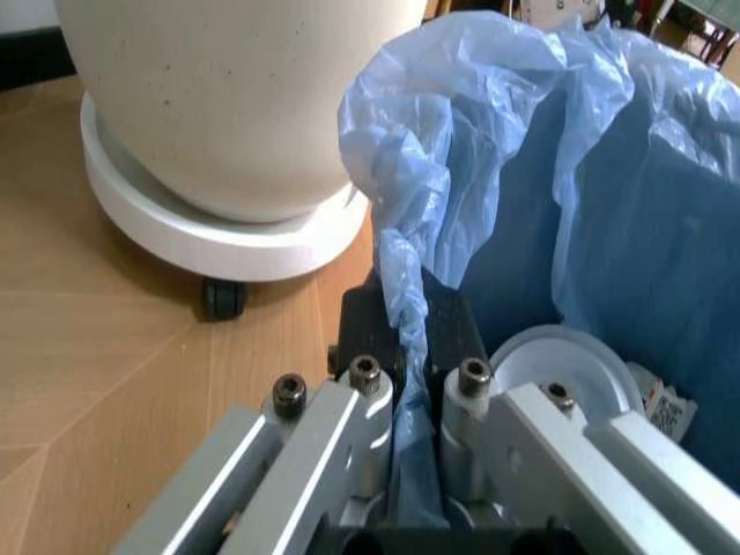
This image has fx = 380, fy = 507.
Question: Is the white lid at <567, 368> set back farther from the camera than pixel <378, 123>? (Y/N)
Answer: Y

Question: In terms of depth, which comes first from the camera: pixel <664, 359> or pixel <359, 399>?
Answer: pixel <359, 399>

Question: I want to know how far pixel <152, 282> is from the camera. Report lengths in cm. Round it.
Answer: 49

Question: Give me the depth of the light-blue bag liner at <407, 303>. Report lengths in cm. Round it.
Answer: 10

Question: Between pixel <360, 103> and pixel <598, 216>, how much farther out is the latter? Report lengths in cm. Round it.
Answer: 7

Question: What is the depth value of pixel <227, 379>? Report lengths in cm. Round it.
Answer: 46

